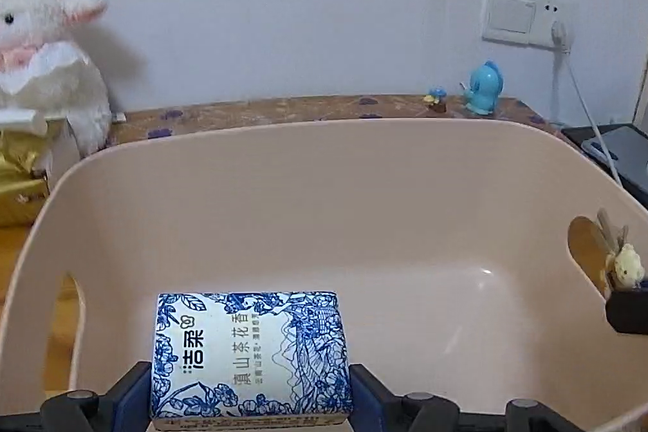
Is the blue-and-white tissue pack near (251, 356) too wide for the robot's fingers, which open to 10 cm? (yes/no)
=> no
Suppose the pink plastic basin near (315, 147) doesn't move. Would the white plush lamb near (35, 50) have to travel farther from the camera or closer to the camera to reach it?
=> closer
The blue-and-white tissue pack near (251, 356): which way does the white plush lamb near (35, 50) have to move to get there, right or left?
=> right
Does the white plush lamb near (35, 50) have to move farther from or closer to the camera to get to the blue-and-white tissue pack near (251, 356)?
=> closer
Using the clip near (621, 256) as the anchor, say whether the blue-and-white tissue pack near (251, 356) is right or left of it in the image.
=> left
